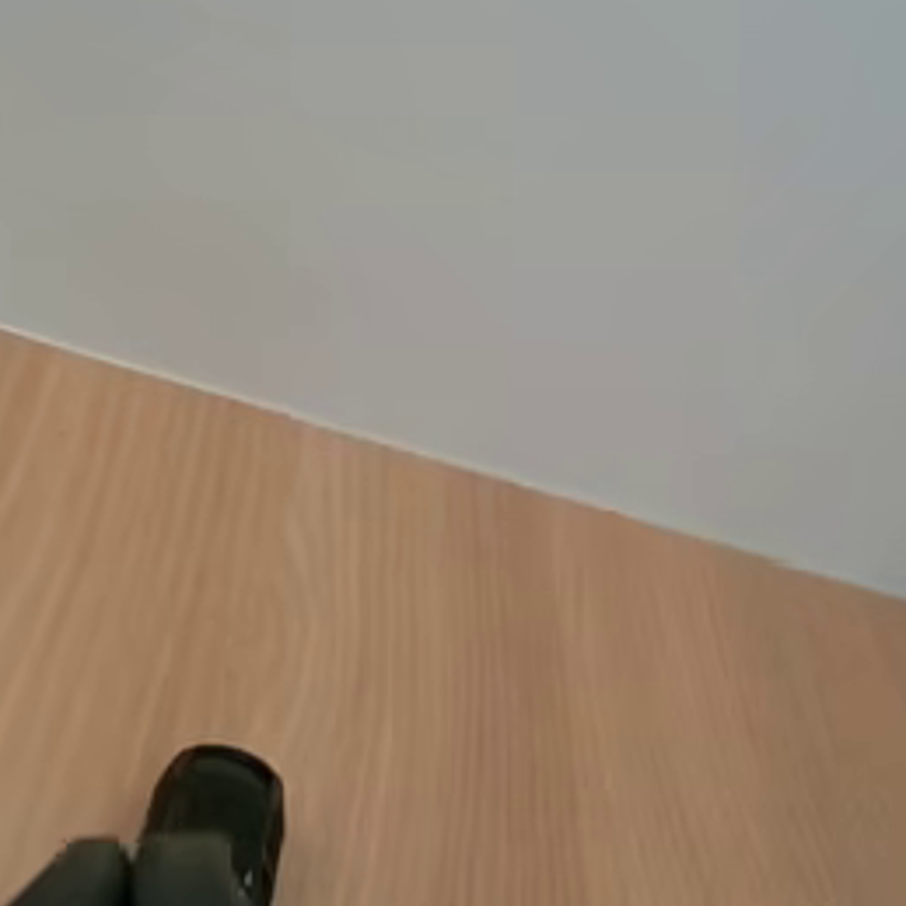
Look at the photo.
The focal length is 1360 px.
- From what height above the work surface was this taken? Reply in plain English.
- It's 0.222 m up.
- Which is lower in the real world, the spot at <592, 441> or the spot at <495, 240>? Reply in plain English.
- The spot at <592, 441> is lower.
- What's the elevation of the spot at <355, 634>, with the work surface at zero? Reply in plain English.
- Its height is 0.000 m.
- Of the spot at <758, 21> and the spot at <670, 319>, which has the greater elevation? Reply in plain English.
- The spot at <758, 21> is higher.
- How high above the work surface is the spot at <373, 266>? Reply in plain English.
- It's 0.060 m up.
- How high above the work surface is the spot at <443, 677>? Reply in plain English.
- It's 0.000 m up.
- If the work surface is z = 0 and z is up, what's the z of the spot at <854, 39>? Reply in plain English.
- Its height is 0.163 m.
